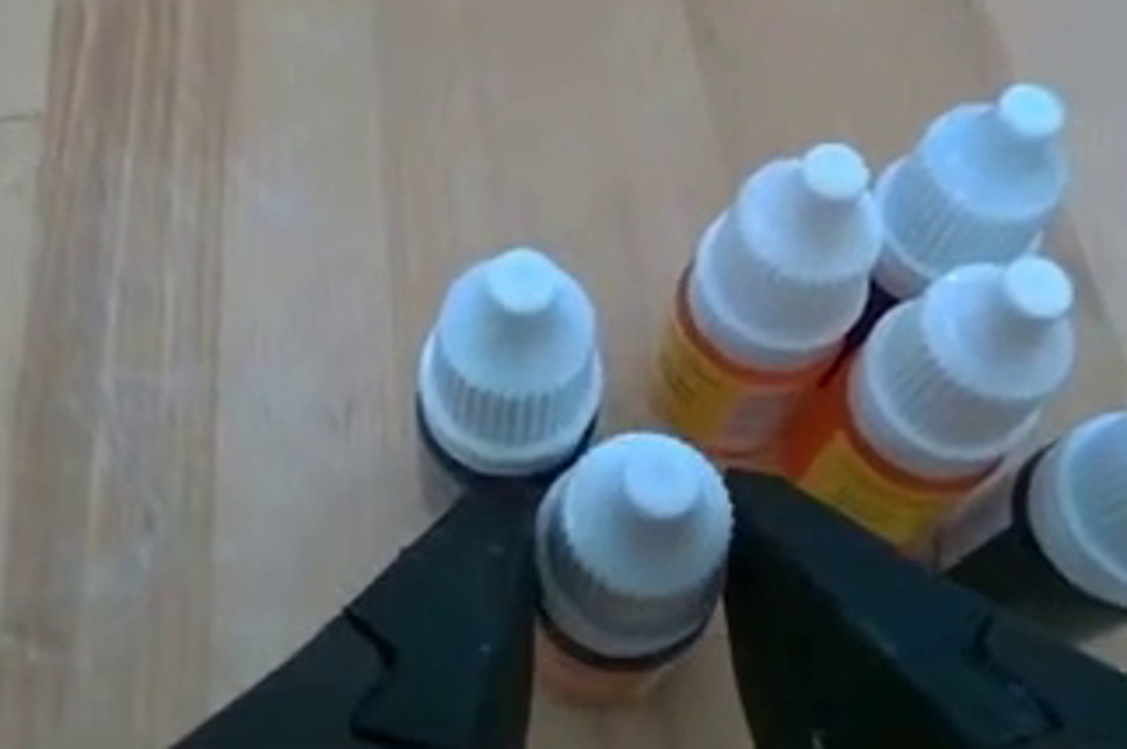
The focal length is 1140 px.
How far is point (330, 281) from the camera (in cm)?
14.7
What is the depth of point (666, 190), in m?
0.156
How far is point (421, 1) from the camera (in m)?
0.169
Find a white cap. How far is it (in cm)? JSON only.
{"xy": [509, 358], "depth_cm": 9.7}
